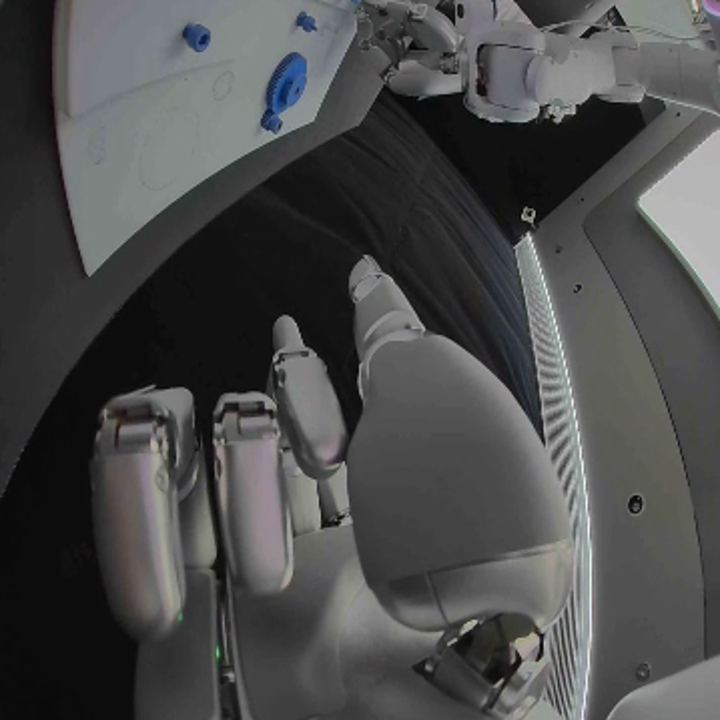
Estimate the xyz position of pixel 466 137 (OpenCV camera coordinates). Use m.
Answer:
(1.193, -2.024, 2.531)

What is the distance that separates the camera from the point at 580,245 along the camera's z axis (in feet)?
6.518

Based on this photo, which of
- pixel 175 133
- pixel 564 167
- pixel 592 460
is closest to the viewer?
pixel 175 133

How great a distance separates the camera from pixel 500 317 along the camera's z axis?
1758 millimetres

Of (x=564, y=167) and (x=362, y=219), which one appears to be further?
(x=564, y=167)

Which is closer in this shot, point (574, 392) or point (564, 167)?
point (574, 392)

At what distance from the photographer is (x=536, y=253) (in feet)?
8.537

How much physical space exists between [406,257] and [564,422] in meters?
1.267

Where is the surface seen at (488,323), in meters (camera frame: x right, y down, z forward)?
(0.813, -0.186, 1.594)

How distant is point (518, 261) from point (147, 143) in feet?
11.368

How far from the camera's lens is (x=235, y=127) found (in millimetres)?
217

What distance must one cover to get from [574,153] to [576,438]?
106.89 inches

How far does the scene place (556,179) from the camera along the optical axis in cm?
244.2

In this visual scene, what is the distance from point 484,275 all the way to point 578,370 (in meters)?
0.870

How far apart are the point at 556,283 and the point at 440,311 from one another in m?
1.699

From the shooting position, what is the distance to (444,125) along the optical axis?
252.0cm

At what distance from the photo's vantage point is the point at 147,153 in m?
0.136

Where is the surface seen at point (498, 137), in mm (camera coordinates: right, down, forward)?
(1545, -2016, 2418)

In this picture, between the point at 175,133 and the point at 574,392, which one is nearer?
the point at 175,133

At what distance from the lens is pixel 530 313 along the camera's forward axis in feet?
7.171

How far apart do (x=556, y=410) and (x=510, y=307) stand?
793 millimetres

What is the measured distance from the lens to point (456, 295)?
143.5 centimetres

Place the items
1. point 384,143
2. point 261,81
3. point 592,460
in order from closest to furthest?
point 261,81 → point 592,460 → point 384,143
